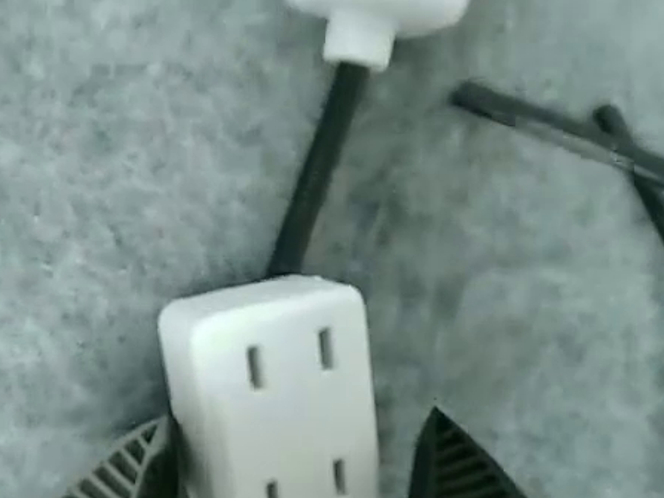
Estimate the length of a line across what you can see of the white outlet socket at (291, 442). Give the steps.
Actual size ≈ 3.7 cm
Endpoints: (186, 460), (375, 428)
Size in pixels = √((375 - 186)² + (460 - 428)²) = 192 px
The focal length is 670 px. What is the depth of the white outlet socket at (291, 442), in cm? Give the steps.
Depth = focal length × actual size / size in pixels = 670 × 3.7 / 192 = 12.9 cm
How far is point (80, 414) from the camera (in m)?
0.143
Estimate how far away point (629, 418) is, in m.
0.167
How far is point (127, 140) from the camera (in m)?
0.132
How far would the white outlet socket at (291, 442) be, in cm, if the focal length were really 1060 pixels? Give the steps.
Depth = focal length × actual size / size in pixels = 1060 × 3.7 / 192 = 20.4 cm
